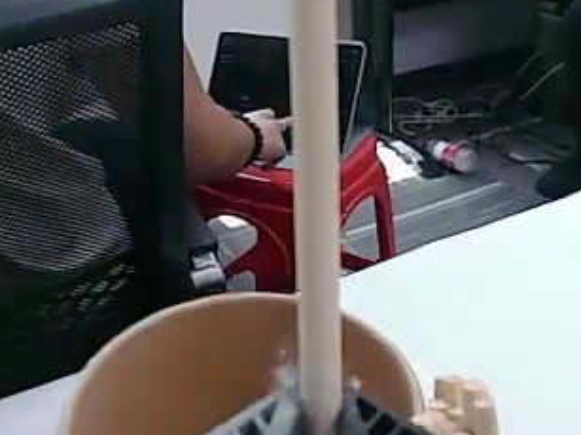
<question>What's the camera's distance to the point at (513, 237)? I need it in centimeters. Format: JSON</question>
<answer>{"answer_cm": 60.3}</answer>
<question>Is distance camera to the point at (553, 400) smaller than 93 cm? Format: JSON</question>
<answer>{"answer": true}</answer>
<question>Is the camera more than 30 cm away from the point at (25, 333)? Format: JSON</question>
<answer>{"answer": true}</answer>
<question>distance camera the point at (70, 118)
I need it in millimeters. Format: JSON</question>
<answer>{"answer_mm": 621}</answer>
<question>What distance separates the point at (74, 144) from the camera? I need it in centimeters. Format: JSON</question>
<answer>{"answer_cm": 64.0}</answer>
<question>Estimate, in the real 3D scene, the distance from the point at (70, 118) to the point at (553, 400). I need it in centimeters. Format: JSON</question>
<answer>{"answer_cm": 38.0}</answer>
